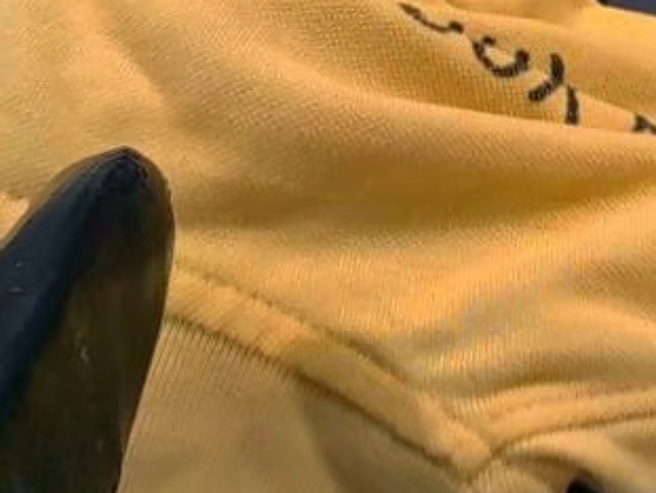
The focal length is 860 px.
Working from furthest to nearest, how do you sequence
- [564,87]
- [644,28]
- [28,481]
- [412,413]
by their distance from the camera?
1. [644,28]
2. [564,87]
3. [412,413]
4. [28,481]

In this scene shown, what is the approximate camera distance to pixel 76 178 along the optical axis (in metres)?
0.09

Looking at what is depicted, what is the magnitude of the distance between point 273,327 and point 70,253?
6.9 centimetres

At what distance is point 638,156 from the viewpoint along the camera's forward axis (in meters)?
0.16

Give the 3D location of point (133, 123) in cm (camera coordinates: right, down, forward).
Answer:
(-3.4, -2.2, 14.9)

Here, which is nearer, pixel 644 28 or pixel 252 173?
pixel 252 173

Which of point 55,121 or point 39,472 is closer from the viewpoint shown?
point 39,472

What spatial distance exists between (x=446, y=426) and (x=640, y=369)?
0.113 ft

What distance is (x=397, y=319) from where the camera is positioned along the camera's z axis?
146mm

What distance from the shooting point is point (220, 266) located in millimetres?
145

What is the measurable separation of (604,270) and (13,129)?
10.6cm

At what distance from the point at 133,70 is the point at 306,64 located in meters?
0.03

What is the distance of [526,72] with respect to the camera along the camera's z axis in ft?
0.56

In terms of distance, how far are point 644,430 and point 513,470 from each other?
2.3 centimetres

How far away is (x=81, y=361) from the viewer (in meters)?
0.07

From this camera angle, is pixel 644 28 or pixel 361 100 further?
pixel 644 28

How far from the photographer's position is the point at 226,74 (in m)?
0.15

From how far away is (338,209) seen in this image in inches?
5.95

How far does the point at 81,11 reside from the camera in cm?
15.5

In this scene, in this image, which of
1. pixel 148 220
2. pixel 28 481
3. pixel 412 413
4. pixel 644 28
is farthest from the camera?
pixel 644 28

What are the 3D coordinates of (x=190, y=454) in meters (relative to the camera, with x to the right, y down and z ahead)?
(-0.023, 0.035, 0.144)

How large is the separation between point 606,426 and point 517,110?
64 millimetres

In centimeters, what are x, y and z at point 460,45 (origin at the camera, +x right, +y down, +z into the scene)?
(2.7, -4.1, 16.6)
